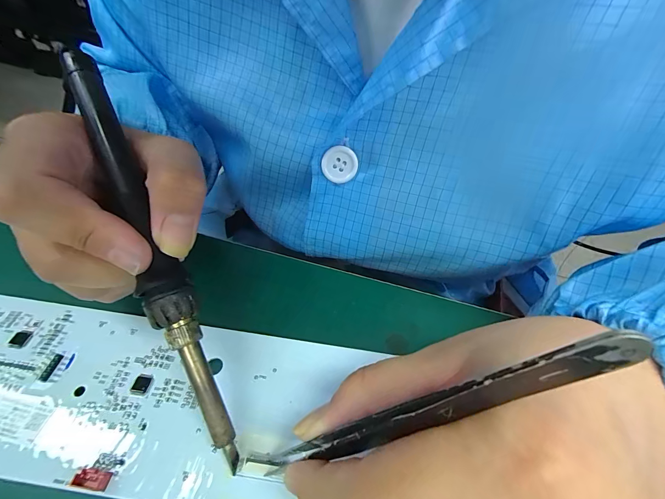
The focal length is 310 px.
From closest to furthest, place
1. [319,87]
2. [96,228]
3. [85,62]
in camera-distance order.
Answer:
[96,228] < [85,62] < [319,87]

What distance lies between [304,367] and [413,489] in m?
0.090

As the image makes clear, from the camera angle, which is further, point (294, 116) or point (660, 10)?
point (294, 116)

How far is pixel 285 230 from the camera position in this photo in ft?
0.693

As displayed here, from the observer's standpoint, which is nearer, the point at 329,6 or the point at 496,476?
the point at 496,476

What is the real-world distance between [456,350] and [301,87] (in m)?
0.155

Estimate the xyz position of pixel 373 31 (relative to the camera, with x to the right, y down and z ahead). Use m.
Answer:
(0.020, -0.107, 0.152)

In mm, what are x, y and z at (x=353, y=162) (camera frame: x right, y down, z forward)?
(12, -48, 172)

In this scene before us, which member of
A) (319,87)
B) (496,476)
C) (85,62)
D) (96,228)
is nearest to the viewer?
(496,476)

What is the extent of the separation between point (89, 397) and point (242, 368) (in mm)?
67

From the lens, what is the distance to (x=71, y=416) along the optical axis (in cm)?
13.5

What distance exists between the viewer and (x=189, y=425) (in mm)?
136

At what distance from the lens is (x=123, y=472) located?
0.124 m

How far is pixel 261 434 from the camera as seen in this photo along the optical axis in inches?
5.36

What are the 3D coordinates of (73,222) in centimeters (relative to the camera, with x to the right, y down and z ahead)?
(-8.6, -0.9, 10.3)

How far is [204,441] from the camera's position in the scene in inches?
5.22

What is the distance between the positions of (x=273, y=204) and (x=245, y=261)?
46 millimetres

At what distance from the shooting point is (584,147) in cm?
13.2

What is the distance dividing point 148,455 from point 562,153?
0.218m

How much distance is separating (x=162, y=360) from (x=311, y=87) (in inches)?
6.44

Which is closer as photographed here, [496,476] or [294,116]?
[496,476]

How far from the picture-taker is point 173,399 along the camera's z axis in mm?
142

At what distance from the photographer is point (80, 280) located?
122mm
